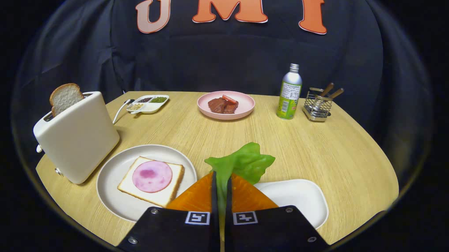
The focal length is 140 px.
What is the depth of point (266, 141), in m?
0.360
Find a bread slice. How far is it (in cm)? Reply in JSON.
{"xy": [160, 197], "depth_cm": 17.6}
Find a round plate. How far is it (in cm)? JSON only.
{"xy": [245, 100], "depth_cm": 57.2}
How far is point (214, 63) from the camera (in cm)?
71.8
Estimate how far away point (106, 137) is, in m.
0.269
